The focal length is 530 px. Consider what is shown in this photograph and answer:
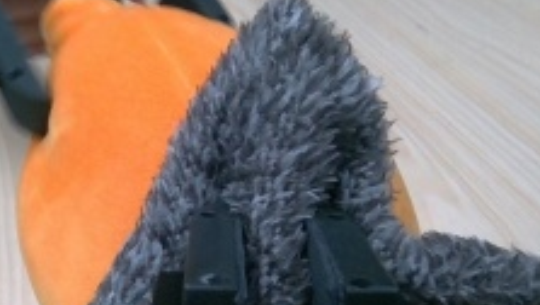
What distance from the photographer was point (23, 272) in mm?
221

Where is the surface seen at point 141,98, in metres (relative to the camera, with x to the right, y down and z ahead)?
(-0.033, -0.014, 0.135)

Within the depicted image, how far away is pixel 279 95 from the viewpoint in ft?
0.32

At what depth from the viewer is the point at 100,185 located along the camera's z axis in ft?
0.41

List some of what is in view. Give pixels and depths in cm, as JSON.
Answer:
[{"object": "grey cloth", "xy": [284, 122], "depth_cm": 9.5}, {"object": "orange toy", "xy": [102, 158], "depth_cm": 12.9}]

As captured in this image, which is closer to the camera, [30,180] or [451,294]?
[451,294]

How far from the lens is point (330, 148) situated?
3.83 inches

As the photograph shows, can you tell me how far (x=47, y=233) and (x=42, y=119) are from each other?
0.126 ft

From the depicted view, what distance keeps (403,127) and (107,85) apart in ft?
0.65

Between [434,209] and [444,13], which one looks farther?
[444,13]

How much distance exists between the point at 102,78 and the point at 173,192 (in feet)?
0.19

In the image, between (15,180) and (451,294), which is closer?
(451,294)

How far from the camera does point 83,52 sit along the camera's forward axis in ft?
0.48

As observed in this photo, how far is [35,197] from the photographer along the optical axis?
0.13m

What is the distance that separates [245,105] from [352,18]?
323 millimetres

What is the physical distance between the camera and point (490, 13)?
1.319 feet

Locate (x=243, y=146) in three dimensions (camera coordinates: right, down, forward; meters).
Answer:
(-0.005, -0.001, 0.097)

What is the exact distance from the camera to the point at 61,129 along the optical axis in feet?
0.45
